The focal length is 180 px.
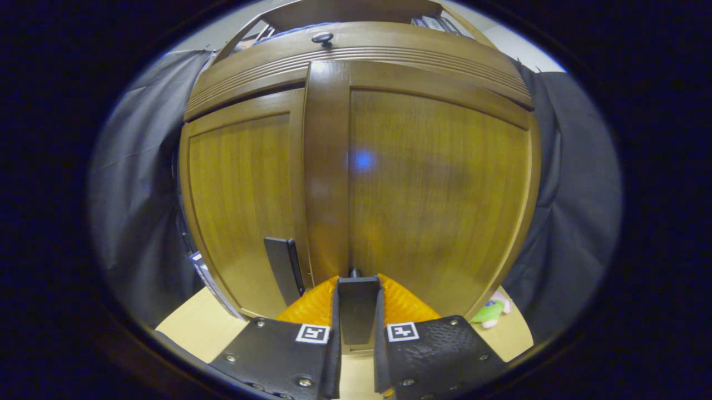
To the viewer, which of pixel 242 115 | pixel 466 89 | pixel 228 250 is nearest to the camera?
pixel 466 89

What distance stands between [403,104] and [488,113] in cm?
7.5

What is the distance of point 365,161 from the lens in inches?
4.92

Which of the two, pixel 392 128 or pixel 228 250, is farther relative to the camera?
pixel 228 250

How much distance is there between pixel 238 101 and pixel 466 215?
24.6 centimetres

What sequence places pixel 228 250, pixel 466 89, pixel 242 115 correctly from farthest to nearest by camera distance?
pixel 228 250
pixel 242 115
pixel 466 89

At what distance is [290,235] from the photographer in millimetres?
153

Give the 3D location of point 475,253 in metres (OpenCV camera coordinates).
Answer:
(0.121, 0.057, 0.147)

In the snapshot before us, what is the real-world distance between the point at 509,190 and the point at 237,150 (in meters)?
0.259

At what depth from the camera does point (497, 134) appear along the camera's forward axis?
0.105 m

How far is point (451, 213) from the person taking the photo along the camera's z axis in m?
0.134

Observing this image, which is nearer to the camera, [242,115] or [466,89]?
[466,89]

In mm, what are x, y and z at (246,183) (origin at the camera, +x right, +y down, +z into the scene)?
(-104, -23, 145)

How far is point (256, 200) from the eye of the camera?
0.491 feet

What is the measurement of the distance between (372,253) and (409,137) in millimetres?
111

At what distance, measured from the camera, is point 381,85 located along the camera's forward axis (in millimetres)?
100

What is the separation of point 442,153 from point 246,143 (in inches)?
6.54

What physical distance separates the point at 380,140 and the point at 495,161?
0.102 metres

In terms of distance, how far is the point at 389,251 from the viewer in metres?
0.150

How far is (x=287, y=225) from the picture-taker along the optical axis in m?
0.151

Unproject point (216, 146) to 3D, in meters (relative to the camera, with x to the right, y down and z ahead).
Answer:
(-0.146, -0.068, 0.135)

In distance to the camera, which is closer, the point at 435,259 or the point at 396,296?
the point at 396,296

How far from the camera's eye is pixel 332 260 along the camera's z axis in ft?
0.468
